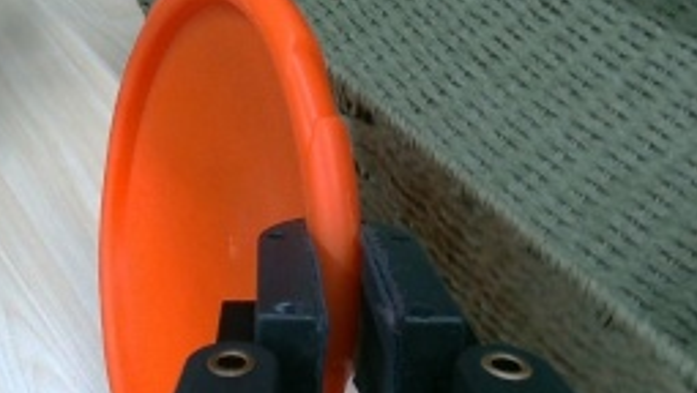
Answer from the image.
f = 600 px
Q1. Order the spot at (386, 184) and the spot at (605, 110) by distance to the camera: which is closest? Reply in plain English.
A1. The spot at (386, 184), it seems.

Q2. How far back from the lens is the spot at (690, 34)? No need to be exact. Reply in plain English.
A2. Its depth is about 38 cm.

Q3. Distance of the spot at (599, 170) from the lens? No need to be exact. Reply in plain English.
A3. 34 cm.

Q4. Let me know the depth of the spot at (241, 176). No need to be exact. Reply in plain English.
A4. About 18 cm.

Q5. In this picture, how far from the camera is the spot at (140, 216)? No need to be exact. Reply in plain English.
A5. About 24 cm.

